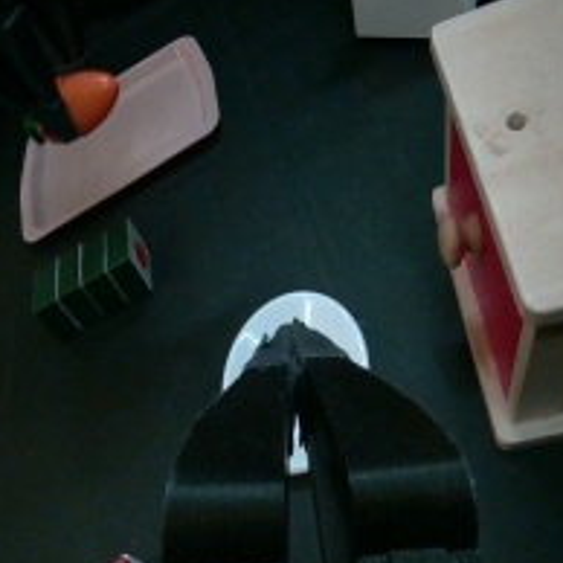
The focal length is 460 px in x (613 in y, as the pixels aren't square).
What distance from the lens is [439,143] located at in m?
0.339

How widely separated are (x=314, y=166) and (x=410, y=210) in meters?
0.083

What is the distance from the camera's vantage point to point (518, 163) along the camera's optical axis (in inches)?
7.63

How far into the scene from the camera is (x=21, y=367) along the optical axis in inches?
14.07

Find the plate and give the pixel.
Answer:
(332, 323)

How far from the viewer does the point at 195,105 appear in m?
0.433

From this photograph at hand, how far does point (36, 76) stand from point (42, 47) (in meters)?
0.013

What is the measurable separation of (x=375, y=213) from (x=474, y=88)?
0.380 feet

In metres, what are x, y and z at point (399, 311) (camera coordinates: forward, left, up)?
(0.286, -0.073, -0.014)

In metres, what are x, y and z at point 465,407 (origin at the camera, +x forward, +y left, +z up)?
(0.251, -0.101, -0.052)

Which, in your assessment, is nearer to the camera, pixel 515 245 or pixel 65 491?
pixel 515 245

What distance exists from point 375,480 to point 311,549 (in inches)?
8.07

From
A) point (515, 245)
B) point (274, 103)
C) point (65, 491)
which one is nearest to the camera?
point (515, 245)

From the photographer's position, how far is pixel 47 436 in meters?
0.318

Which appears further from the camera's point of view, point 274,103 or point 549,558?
point 274,103

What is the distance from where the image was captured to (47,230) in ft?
1.357

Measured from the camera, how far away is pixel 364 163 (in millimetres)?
350

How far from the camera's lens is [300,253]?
12.96 inches
